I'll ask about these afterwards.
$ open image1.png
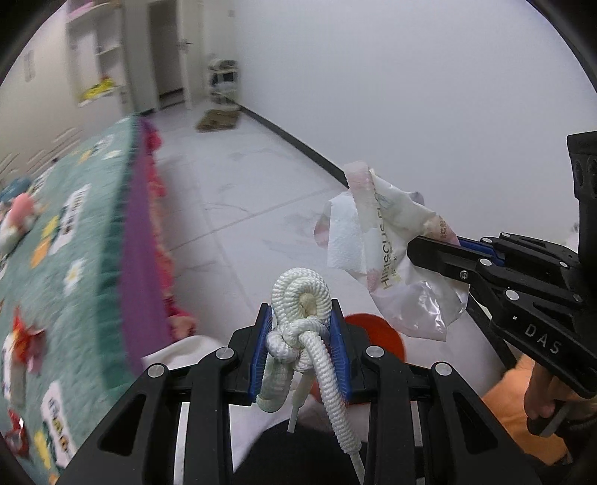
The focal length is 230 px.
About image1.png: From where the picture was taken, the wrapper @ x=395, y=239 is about 0.12 metres away.
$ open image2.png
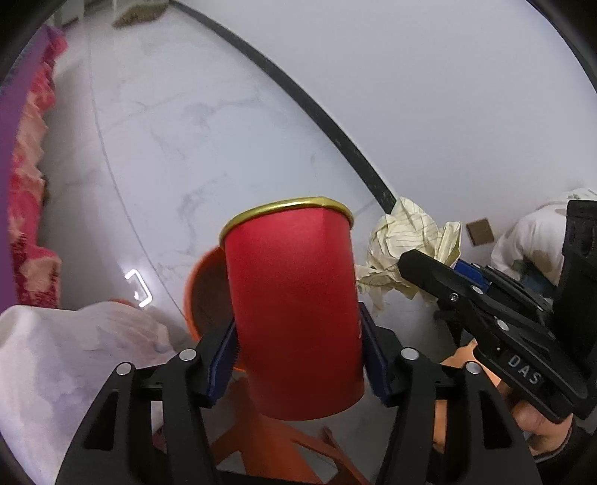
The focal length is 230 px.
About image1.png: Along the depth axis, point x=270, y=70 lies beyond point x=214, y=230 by 0.33 metres.
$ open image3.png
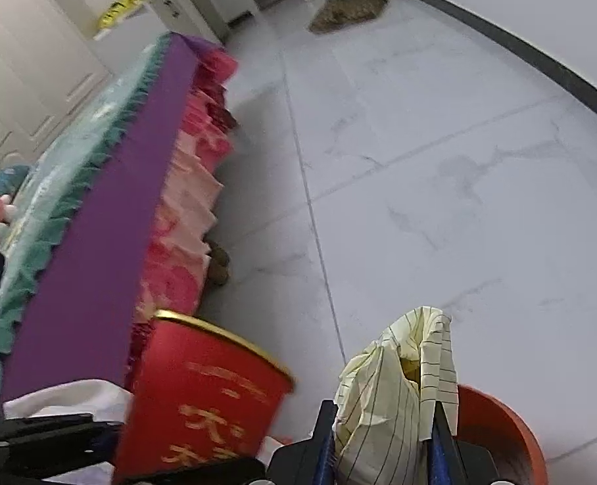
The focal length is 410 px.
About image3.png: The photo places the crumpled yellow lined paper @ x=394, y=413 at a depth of 0.10 metres.
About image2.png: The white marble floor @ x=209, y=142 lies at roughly 0.64 metres from the camera.
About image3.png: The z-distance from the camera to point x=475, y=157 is 0.90 metres.
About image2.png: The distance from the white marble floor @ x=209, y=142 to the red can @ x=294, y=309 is 0.74 metres.
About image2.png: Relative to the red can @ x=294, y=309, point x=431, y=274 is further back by 0.03 metres.
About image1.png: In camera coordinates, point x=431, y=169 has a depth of 0.78 metres.
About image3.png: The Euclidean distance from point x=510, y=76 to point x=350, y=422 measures 1.27 metres.
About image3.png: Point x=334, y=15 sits 1.96 metres from the camera.
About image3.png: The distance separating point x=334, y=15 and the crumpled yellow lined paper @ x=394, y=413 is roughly 2.26 metres.
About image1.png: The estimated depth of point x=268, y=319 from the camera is 0.11 metres.
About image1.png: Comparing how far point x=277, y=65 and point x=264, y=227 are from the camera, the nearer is point x=264, y=227.
